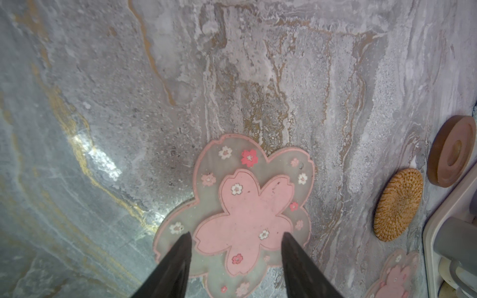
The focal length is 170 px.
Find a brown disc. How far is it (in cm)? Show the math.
Pixel: (398, 205)
Edges: (383, 241), (413, 168)
Span in the image = sqrt((413 - 383)^2 + (241 - 168)^2) = 79 px
True span: about 10.5 cm
Depth = focal length * true span / span in the image = 170 * 10.5 / 79 = 22.6 cm
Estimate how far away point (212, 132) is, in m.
0.12
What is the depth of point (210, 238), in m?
0.14
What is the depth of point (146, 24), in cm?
9.8
